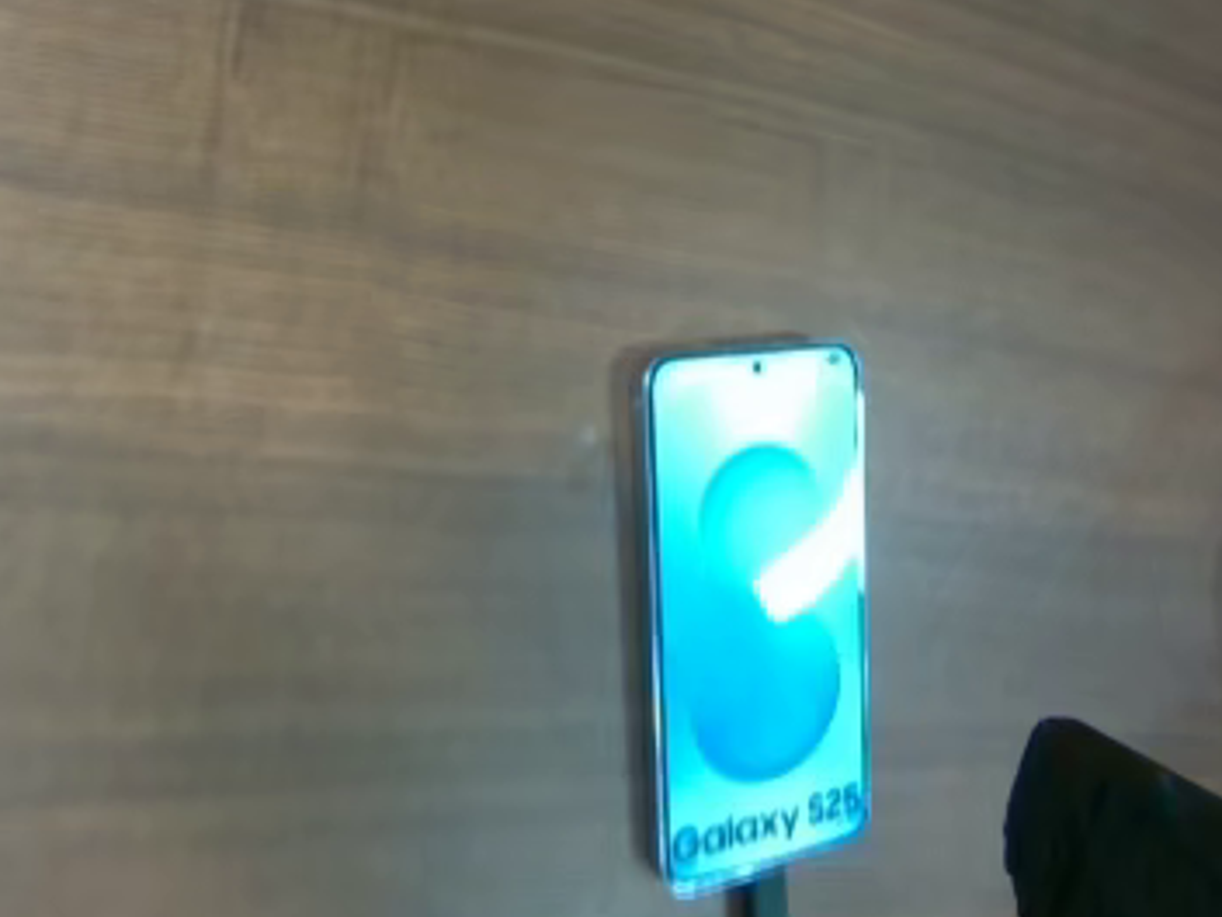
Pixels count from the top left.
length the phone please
146 mm
